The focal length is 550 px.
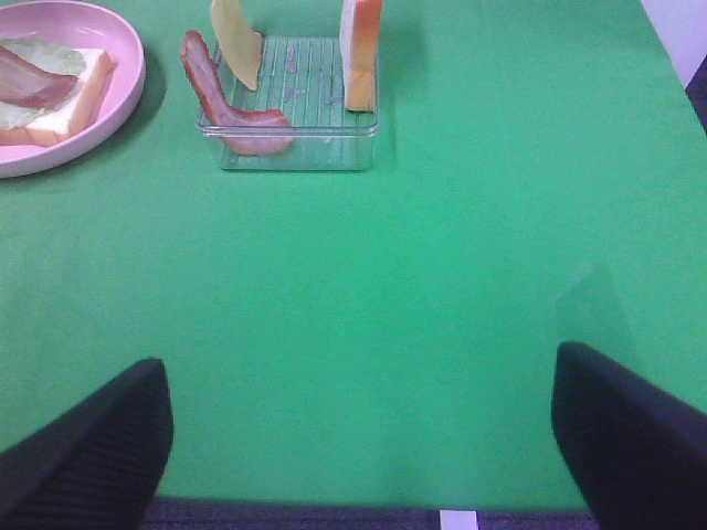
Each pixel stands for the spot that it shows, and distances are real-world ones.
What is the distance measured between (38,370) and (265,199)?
0.187 meters

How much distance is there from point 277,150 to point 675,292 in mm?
298

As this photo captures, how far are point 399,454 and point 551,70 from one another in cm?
37.0

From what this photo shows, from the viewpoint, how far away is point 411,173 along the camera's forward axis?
17.15 inches

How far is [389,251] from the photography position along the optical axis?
0.394m

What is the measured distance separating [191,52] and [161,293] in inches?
6.74

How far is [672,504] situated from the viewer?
8.1 centimetres

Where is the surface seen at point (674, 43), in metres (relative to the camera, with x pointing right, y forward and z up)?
(0.303, 0.527, 0.191)

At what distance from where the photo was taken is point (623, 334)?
1.175ft

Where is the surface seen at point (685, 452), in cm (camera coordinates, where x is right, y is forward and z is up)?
(4.6, 7.7, -2.9)

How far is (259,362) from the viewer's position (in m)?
0.347

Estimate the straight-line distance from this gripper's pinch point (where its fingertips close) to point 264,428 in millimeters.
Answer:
224

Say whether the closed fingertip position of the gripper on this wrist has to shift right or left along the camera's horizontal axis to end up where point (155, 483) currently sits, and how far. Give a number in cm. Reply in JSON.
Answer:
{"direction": "left", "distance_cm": 4.0}

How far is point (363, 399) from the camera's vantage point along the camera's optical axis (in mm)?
334

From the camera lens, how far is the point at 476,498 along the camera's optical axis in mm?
303

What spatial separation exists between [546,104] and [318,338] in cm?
29.0

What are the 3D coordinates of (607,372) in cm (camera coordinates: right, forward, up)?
(4.6, 10.1, -2.3)

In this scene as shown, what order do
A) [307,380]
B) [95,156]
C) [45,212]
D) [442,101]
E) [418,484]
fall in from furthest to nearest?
[442,101], [95,156], [45,212], [307,380], [418,484]

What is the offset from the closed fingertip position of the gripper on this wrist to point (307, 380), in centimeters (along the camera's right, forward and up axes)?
(-2.8, 22.0, -5.2)

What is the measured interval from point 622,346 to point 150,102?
414 millimetres

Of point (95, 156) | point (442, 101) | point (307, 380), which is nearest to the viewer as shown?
point (307, 380)

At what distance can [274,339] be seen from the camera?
0.356 metres

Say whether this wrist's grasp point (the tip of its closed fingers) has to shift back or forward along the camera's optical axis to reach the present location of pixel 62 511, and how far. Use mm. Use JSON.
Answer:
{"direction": "back", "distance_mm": 42}

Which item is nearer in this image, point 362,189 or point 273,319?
point 273,319

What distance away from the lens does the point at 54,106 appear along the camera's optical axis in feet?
1.454

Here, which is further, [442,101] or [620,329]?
[442,101]

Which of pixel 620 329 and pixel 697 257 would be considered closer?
pixel 620 329
